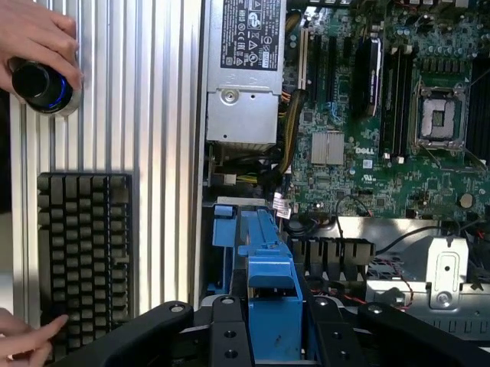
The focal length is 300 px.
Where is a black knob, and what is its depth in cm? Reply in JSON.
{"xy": [38, 83], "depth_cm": 37.9}
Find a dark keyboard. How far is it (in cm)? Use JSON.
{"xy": [84, 219], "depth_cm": 40.6}
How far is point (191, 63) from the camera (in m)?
0.433
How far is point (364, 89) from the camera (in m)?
0.359
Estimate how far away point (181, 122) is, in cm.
43.8
